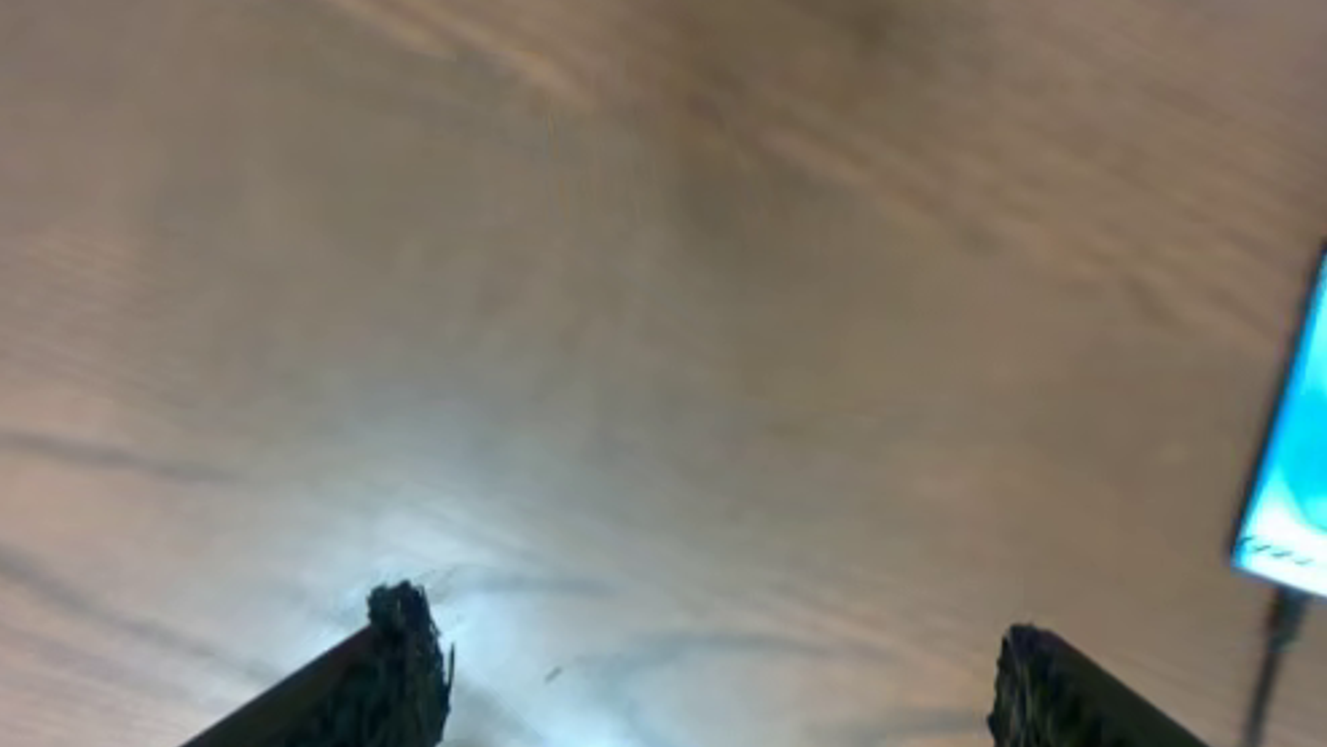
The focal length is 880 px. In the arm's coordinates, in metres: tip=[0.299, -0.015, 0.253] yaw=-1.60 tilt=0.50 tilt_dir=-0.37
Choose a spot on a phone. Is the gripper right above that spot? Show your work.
Phone: pixel (1325, 501)
Spot straight below the gripper: (600, 452)
Offset right in the image ≈ 0.329 m
Offset up in the image ≈ -0.022 m
Image right, in the arm's axes = (cos(yaw), sin(yaw)) = (cos(-1.60), sin(-1.60)) = (-0.029, -1.000)
Image up, in the arm's axes = (-sin(yaw), cos(yaw)) = (1.000, -0.029)
Move = offset right × image right + offset up × image up = 0.329 × (-0.029, -1.000) + (-0.022) × (1.000, -0.029) = (-0.032, -0.328) m
Goal = tip + move = (0.299, -0.015) + (-0.032, -0.328) = (0.267, -0.343) m
Distance to move = √((-0.032)² + (-0.328)²) = 0.330 m
Lined up (within 0.02 m)? 0.330 ≥ 0.02, so no
